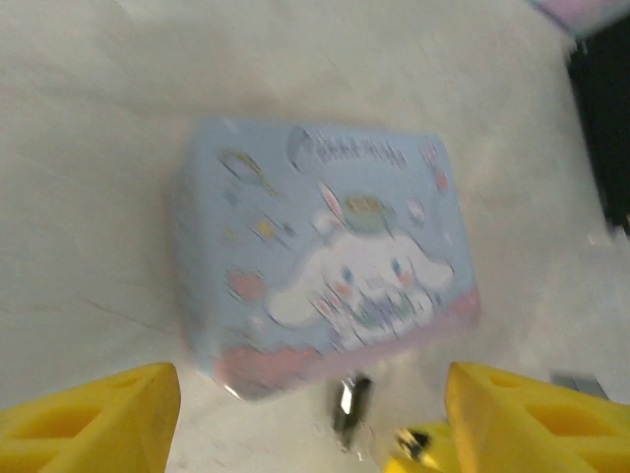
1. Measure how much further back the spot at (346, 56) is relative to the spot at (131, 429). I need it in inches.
The spot at (346, 56) sits 10.6 in further back.
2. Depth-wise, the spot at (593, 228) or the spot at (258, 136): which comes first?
The spot at (258, 136) is closest.
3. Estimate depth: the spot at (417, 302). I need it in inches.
The spot at (417, 302) sits about 8.7 in away.
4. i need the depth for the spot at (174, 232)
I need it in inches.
Approximately 9.2 in.
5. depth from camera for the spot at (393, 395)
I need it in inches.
About 11.5 in.
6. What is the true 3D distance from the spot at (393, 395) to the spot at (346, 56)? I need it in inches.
The distance is about 11.2 in.
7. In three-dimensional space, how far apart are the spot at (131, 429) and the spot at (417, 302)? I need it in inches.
About 7.0 in apart.
